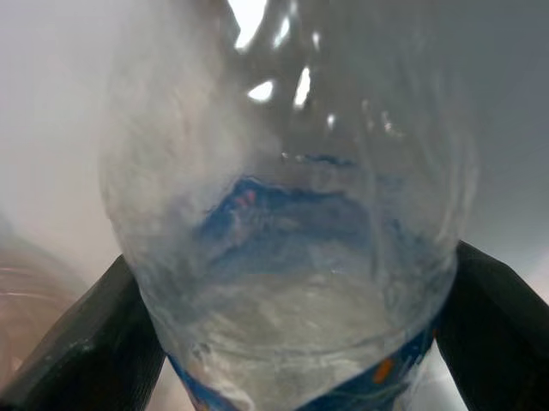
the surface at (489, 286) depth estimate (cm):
7.0
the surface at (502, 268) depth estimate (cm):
7.3
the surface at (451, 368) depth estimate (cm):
6.3
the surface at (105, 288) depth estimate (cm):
7.0
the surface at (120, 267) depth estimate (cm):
7.6
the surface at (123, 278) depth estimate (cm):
7.3
